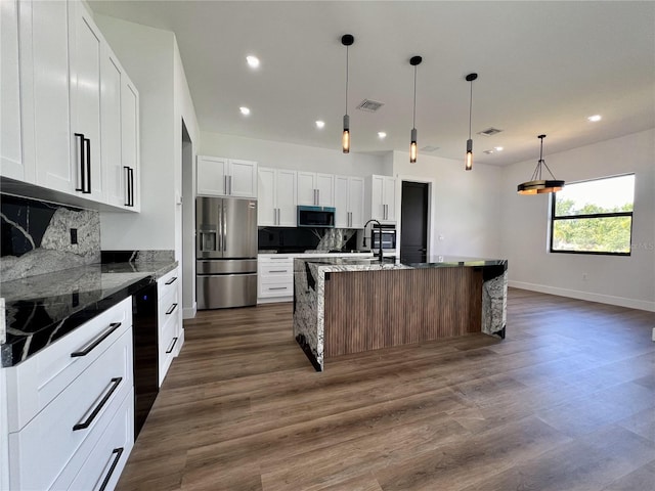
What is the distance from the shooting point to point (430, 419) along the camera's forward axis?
1.71 meters

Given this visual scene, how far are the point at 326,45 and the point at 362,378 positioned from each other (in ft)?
9.92

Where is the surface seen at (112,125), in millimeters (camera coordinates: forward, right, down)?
(1893, -1510, -843)

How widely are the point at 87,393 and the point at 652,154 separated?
287 inches

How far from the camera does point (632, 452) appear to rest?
57.9 inches

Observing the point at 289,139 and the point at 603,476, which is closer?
the point at 603,476

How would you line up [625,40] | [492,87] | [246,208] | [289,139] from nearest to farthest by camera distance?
1. [625,40]
2. [492,87]
3. [246,208]
4. [289,139]

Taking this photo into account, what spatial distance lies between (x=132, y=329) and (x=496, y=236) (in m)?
7.59

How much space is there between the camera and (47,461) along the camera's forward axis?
2.43ft

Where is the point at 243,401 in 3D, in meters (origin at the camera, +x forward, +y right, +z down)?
(1.88, -0.59, 1.09)

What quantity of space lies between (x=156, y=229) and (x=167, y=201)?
276mm

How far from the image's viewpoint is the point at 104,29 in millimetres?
2314

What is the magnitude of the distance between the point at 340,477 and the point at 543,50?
3.80 metres

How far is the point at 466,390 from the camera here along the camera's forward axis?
2051 millimetres

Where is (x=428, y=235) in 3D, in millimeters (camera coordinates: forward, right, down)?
(5984, 2234, -215)

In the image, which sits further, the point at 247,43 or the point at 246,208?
the point at 246,208

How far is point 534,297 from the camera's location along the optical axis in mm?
5355

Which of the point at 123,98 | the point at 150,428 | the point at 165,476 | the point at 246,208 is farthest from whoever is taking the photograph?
the point at 246,208

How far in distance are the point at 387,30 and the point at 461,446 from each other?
3.12 meters

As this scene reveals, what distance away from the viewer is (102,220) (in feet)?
7.66

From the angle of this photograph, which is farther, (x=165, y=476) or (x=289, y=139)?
(x=289, y=139)

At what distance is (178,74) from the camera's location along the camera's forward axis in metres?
2.66

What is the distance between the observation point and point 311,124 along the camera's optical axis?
4352 millimetres
